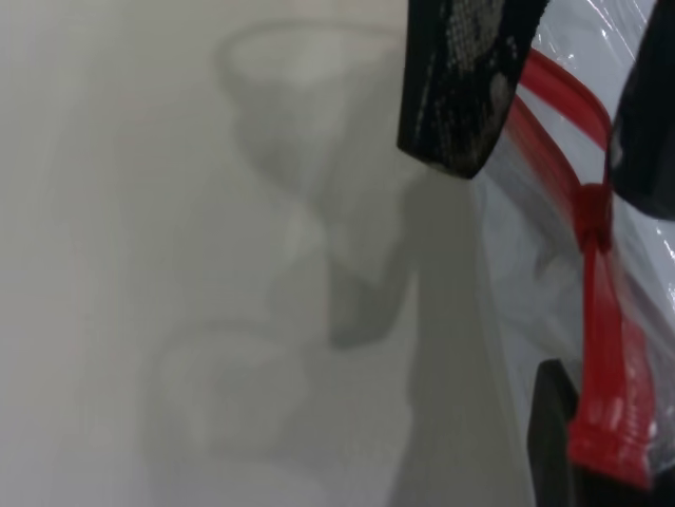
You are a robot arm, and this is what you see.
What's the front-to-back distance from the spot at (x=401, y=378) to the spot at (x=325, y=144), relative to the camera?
around 1.7 in

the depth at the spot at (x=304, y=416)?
around 8.0 in

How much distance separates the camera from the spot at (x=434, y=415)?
around 8.1 in

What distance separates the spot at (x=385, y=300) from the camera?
around 8.8 in

